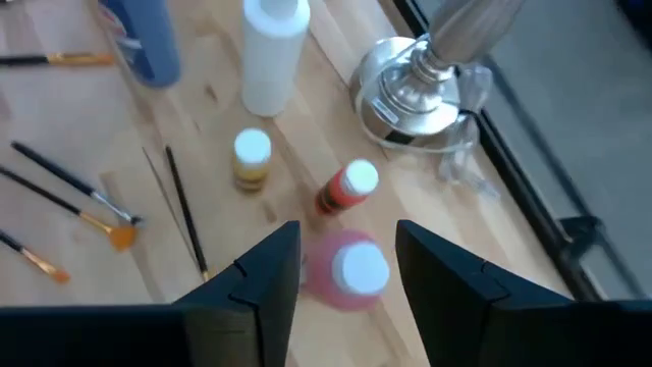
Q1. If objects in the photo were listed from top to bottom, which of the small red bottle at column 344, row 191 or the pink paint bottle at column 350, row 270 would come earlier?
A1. The small red bottle.

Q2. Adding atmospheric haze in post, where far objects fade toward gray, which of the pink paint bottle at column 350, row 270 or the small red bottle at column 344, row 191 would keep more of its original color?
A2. The pink paint bottle.

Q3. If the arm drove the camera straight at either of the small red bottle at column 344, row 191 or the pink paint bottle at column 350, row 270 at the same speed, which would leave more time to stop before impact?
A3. The small red bottle.

